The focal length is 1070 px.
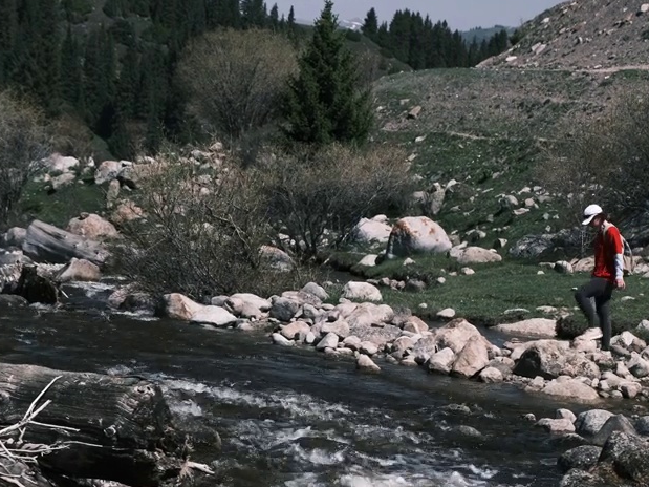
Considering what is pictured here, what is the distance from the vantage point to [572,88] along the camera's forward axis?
5058 centimetres

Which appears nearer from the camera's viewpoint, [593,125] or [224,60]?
[593,125]

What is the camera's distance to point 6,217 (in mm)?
33586

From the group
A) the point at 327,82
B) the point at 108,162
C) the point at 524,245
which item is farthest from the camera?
the point at 108,162

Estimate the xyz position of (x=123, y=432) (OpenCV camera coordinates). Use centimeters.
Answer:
(-162, 152, 850)

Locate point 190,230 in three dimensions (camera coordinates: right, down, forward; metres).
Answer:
(-2.61, -0.25, 20.77)

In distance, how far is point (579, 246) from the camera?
2749 cm

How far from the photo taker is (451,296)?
21930mm

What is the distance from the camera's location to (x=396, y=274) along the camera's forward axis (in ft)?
86.9

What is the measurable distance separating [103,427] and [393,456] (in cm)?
333

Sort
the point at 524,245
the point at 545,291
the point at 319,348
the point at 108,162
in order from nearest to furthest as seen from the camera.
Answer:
the point at 319,348, the point at 545,291, the point at 524,245, the point at 108,162

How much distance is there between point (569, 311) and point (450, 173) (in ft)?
74.3

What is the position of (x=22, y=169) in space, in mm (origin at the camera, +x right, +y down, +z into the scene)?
(-9699, -2369, 34323)

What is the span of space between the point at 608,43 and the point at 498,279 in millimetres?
41806

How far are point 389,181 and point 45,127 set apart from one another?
39.3ft

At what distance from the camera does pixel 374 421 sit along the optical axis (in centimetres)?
1201

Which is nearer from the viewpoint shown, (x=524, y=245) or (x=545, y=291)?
(x=545, y=291)

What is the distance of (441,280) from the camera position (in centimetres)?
2492

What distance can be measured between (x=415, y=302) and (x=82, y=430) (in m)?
13.5

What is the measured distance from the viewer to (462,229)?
112ft

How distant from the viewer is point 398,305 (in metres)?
20.9

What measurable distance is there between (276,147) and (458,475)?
94.1 feet

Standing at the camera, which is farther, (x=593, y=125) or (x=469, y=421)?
(x=593, y=125)
